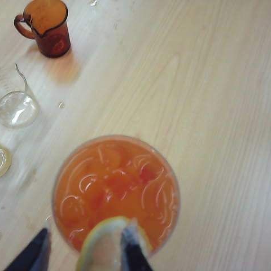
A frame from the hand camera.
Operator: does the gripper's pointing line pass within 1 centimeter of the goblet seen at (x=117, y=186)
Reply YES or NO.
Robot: NO.
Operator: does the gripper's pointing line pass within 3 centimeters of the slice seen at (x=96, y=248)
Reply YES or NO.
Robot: YES.
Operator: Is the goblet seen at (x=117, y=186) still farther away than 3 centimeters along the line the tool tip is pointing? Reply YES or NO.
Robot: YES.
